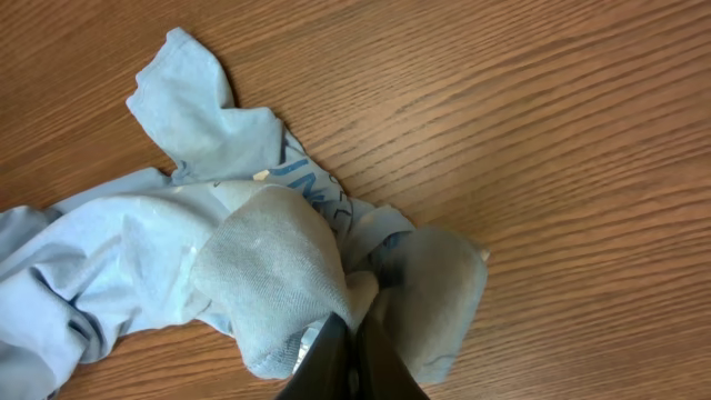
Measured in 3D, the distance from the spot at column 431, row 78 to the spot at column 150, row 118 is 239 millimeters.
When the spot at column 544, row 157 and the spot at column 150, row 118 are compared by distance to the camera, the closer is the spot at column 544, row 157.
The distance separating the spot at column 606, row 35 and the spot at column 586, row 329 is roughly 217 millimeters.
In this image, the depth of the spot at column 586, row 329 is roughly 271 millimeters.
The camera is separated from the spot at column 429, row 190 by 285 millimeters.
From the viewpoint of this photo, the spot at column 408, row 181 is 288 millimeters away.
